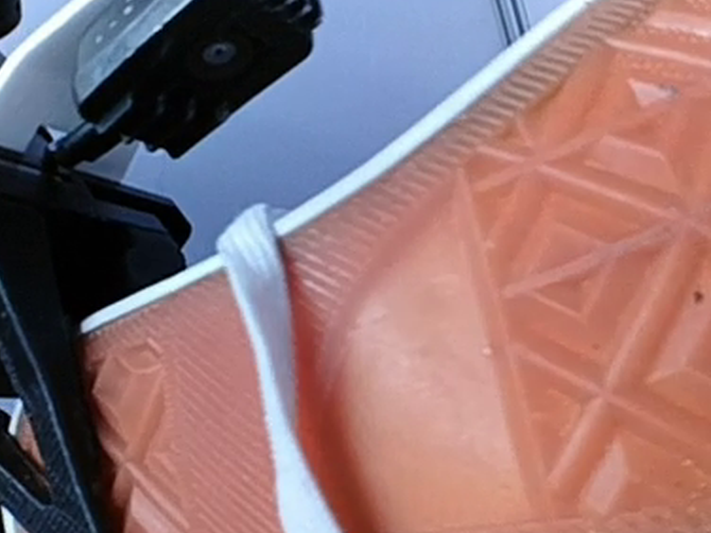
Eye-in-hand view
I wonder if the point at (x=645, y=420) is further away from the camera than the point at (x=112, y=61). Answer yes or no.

No

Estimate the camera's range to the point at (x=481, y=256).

It's 8.4 cm away.

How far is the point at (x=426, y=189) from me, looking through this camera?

It's about 9.1 cm away.

